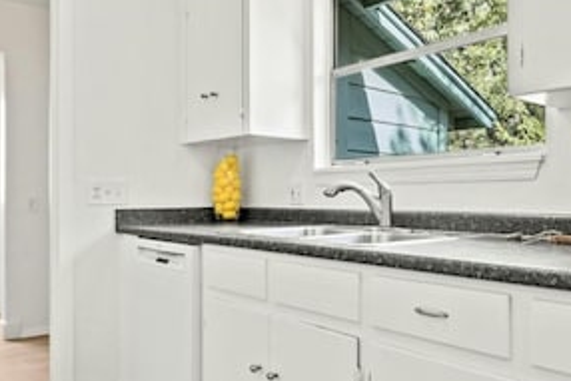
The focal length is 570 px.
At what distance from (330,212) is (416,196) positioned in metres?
0.52

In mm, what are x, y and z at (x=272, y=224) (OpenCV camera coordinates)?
(-39, 165, 2895)

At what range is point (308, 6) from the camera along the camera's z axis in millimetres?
2755

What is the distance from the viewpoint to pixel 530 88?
4.49 ft

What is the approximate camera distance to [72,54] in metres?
2.90

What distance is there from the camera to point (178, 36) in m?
3.17

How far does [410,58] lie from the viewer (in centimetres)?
234

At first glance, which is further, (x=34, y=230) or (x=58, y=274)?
(x=34, y=230)

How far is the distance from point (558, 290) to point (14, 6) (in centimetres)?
472

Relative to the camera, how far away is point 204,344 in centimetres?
216

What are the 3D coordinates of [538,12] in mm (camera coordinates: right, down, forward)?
(639, -453, 1341)

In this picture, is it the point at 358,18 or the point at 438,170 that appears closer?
the point at 438,170

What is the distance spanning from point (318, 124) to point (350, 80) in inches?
10.0

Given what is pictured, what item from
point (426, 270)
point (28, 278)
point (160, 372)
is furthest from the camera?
point (28, 278)

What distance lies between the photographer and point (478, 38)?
201 centimetres

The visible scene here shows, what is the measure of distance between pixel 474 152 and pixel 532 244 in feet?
2.02

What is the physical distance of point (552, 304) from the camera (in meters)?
0.97

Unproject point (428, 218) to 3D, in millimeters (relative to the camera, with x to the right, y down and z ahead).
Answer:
(528, 102, 2031)

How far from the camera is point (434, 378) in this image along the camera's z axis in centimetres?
122

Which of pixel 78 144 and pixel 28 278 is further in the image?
pixel 28 278

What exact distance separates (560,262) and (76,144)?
238 centimetres

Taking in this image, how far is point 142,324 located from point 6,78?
9.17ft

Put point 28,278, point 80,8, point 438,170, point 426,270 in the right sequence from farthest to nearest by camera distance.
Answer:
point 28,278, point 80,8, point 438,170, point 426,270
